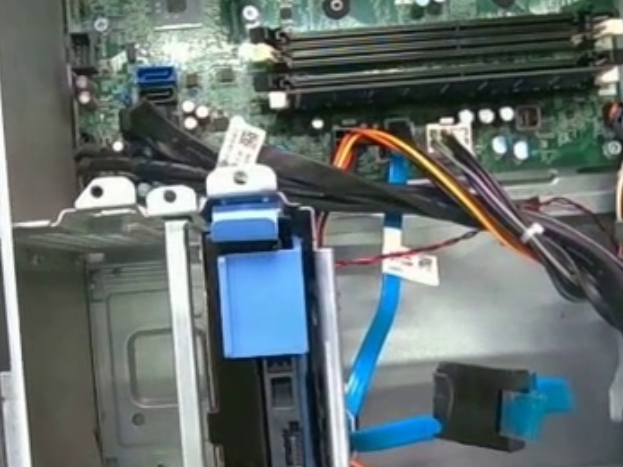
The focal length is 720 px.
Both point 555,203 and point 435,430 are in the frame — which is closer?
point 435,430

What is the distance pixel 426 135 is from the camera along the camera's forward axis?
305 mm

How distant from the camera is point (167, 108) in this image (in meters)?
0.315

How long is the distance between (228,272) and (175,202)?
0.022 meters

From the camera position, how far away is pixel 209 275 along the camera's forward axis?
0.177 meters

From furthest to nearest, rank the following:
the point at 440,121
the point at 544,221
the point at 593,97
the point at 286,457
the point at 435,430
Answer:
the point at 593,97
the point at 440,121
the point at 544,221
the point at 435,430
the point at 286,457

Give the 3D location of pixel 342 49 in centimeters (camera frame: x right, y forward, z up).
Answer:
(1.3, 31.5, 7.9)

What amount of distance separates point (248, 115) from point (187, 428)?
174 mm

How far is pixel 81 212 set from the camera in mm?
179

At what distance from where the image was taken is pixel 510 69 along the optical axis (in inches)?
12.54

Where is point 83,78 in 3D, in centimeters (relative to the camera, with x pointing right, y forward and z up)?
(-10.0, 31.1, 6.7)

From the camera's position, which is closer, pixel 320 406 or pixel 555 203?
pixel 320 406

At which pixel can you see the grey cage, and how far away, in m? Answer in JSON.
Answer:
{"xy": [126, 383], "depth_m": 0.323}

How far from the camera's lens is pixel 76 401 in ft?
0.918

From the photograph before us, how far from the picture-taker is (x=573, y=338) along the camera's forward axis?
1.112 feet

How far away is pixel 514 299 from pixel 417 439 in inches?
5.41

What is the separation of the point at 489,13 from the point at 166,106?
0.491 ft

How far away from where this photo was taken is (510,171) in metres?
0.325

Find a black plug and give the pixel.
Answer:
[491,406]
